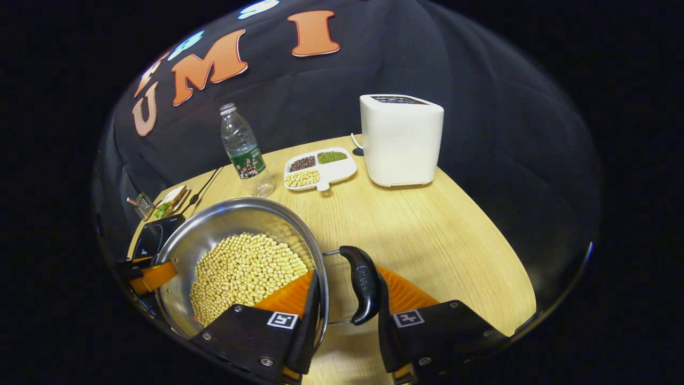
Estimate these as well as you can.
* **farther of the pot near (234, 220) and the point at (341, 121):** point at (341, 121)
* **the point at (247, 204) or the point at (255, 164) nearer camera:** point at (247, 204)
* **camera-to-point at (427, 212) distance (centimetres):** 23
